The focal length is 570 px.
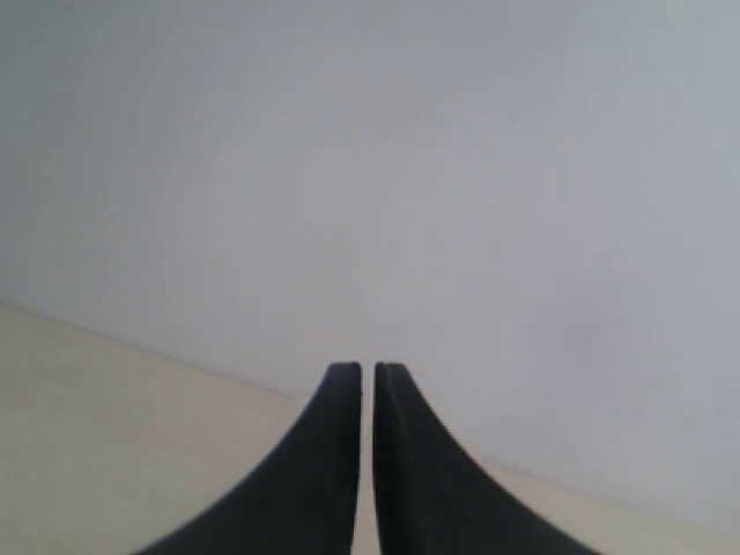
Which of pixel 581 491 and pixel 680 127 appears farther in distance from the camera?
pixel 581 491

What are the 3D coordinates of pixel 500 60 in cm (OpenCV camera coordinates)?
(13.0, -18.8, 56.3)

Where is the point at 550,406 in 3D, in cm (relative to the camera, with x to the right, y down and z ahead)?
(22.1, 18.6, 69.0)

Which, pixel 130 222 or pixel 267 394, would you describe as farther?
pixel 267 394

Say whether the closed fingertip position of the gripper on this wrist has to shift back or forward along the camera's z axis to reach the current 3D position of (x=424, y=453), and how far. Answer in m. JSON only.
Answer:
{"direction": "back", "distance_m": 0.039}

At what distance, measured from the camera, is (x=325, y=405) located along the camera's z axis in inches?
3.74

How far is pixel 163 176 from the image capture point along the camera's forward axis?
0.59 metres

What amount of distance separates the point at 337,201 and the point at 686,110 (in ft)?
1.19

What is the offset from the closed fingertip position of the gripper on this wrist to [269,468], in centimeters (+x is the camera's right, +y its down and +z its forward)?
(-1.5, -0.3, -4.3)

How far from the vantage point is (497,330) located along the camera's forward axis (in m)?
0.65

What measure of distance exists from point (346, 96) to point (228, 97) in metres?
0.12

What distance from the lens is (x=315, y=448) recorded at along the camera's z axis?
0.08 m

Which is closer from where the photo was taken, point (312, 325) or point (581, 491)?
point (312, 325)

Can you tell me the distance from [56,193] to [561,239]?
53.8cm

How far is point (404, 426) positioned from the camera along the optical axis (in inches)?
3.50

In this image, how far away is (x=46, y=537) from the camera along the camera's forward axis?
407 mm

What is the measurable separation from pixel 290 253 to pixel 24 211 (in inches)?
11.05

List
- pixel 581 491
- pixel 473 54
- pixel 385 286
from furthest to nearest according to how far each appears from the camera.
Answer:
pixel 581 491
pixel 385 286
pixel 473 54

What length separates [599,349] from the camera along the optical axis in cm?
66.6

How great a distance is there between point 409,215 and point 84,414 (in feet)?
1.21

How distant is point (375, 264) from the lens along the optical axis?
62.5 cm

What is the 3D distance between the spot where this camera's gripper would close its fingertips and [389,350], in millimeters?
551

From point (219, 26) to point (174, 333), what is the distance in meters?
0.34

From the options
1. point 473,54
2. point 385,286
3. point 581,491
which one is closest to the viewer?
point 473,54

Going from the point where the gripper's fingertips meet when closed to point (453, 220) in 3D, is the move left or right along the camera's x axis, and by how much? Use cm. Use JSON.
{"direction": "right", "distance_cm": 9.1}

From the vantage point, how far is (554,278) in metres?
0.63

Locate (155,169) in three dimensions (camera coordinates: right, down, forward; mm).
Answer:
(-219, -85, 589)
